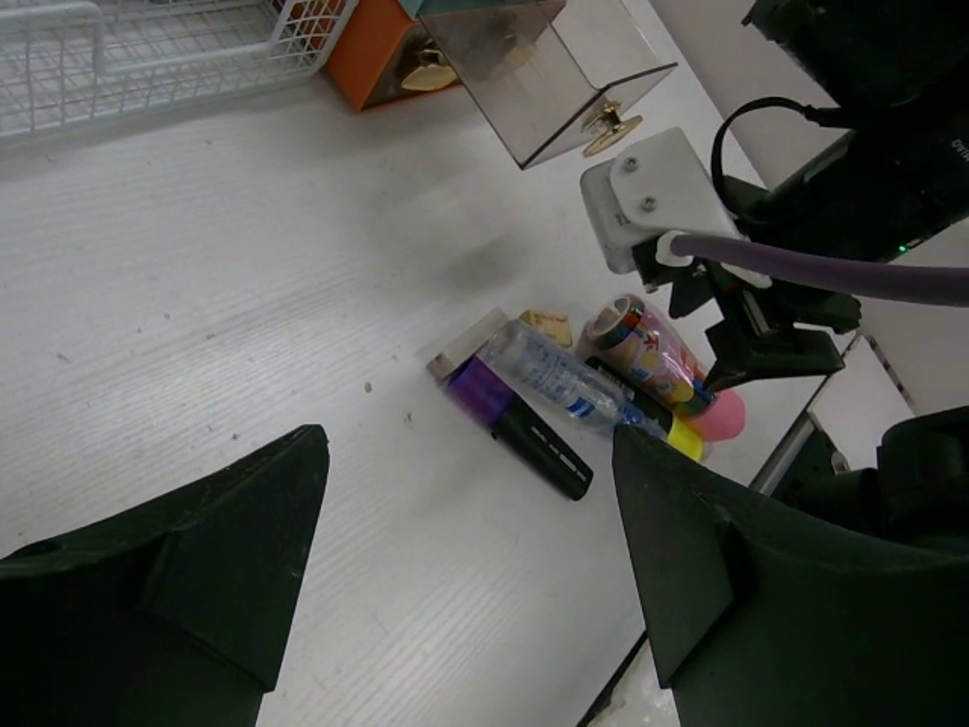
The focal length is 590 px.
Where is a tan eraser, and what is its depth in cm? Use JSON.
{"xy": [541, 324], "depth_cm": 37.6}
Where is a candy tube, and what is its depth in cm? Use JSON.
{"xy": [654, 352], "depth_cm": 38.6}
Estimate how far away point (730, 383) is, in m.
0.339
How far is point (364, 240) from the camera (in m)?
0.338
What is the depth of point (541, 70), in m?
0.277
